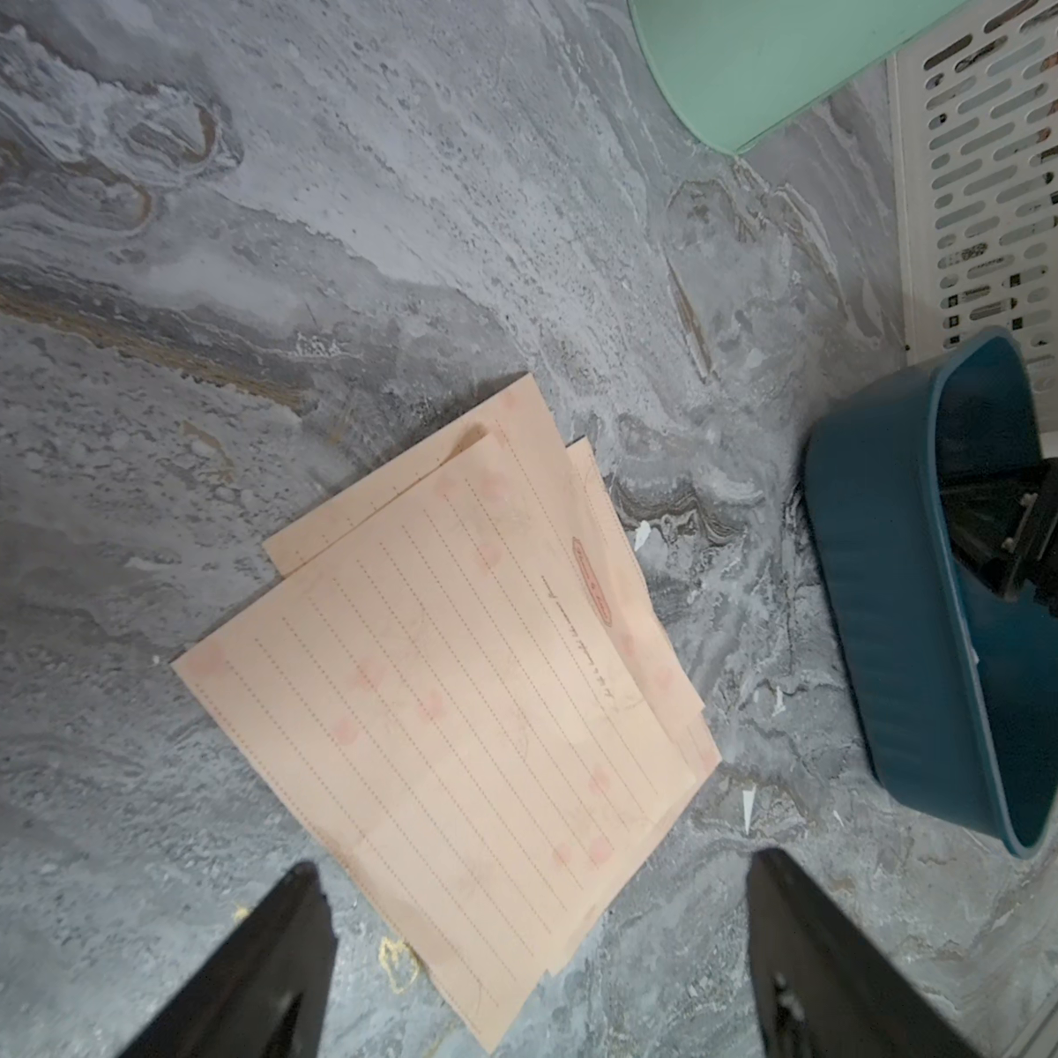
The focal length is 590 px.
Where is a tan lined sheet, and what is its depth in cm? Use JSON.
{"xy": [422, 689], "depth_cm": 17.5}
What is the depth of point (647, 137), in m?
0.247
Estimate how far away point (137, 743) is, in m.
0.135
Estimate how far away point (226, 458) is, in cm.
14.9
